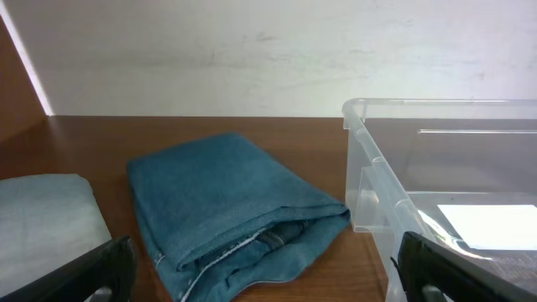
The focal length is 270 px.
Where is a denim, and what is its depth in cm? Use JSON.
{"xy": [239, 223], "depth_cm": 26.5}
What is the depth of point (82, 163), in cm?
47.3
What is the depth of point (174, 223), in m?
0.282
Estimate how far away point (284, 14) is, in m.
0.529
